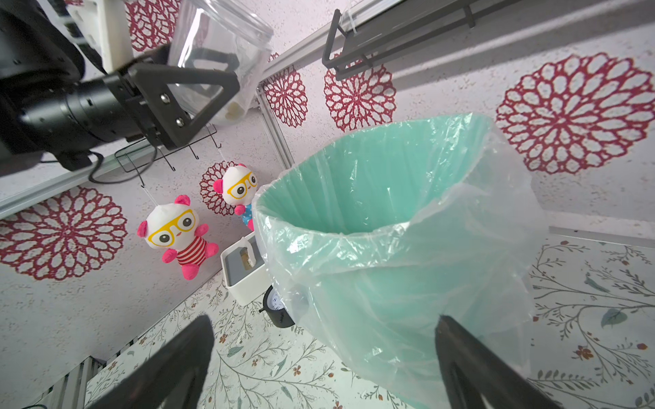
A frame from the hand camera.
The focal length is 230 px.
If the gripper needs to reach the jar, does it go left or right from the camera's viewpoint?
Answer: left
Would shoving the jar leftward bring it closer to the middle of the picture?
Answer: no
